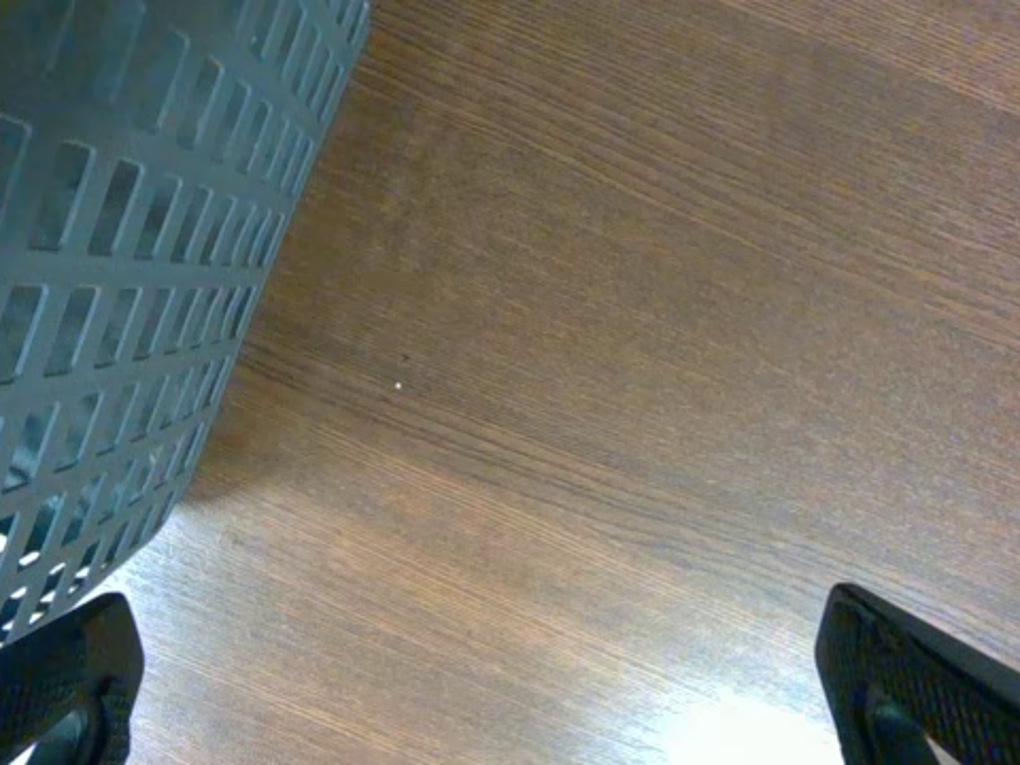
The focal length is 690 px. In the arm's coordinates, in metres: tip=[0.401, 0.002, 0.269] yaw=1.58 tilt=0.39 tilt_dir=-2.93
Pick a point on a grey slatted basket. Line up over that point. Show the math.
Grey slatted basket: at (73, 139)
Where the gripper would land: (526, 410)
Error right in the picture: about -0.098 m
Error up in the picture: about 0.085 m
Picture right, in the arm's axes = (cos(yaw), sin(yaw)) = (cos(1.58), sin(1.58)) = (-0.009, 1.000)
Picture up, in the arm's axes = (-sin(yaw), cos(yaw)) = (-1.000, -0.009)
Move = error right * picture right + error up * picture up = -0.098 * (-0.009, 1.000) + 0.085 * (-1.000, -0.009) = (-0.084, -0.099) m
Target = tip + move = (0.401, 0.002) + (-0.084, -0.099) = (0.317, -0.097) m
Length of the move = sqrt((-0.084)^2 + (-0.099)^2) = 0.130 m
Already lined up (within 0.02 m)? 0.130 >= 0.02, so no
